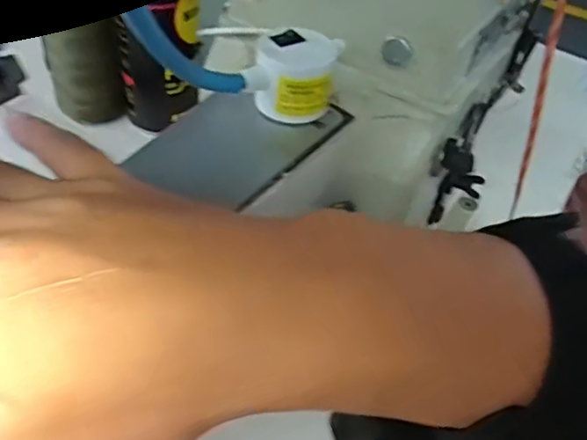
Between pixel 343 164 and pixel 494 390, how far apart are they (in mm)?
155

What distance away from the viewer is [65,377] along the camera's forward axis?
0.14 m

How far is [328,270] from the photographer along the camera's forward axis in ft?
0.49

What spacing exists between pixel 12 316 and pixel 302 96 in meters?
0.16

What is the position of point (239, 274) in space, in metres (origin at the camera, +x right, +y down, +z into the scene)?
(-0.014, 0.014, 0.147)

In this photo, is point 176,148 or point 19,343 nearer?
point 19,343

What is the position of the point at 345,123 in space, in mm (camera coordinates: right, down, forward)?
(25, -47, 278)

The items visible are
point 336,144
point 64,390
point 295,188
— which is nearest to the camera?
point 64,390

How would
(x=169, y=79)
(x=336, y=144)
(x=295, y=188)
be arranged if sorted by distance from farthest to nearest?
(x=169, y=79), (x=336, y=144), (x=295, y=188)

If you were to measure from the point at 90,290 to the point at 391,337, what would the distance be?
77 mm

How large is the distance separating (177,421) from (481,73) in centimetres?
25.9

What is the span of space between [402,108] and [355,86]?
2.7 centimetres

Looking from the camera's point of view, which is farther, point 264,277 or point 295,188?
point 295,188

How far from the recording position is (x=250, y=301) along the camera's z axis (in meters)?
0.14

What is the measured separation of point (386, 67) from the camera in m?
0.29

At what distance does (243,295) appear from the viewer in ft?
0.47

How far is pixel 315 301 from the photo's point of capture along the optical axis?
5.72 inches

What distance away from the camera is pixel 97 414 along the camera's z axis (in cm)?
14.0

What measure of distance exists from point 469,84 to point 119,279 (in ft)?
0.76

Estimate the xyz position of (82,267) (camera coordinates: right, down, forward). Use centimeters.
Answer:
(-5.5, 1.3, 15.0)

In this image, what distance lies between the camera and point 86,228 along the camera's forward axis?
0.16 m

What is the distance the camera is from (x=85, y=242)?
0.15 metres

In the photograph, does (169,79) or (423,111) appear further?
(169,79)
